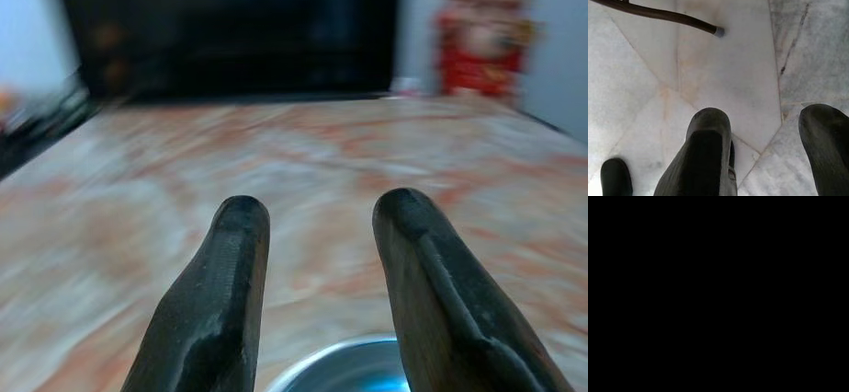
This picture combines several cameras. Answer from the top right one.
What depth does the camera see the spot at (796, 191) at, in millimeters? 615 mm
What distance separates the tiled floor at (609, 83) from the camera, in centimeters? 66.2 cm
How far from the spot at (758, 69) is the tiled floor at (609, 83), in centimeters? 37.8 cm
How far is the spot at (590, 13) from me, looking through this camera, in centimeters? 67.6 cm
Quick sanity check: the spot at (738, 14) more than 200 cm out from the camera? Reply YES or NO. NO
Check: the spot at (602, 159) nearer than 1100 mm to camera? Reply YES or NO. YES
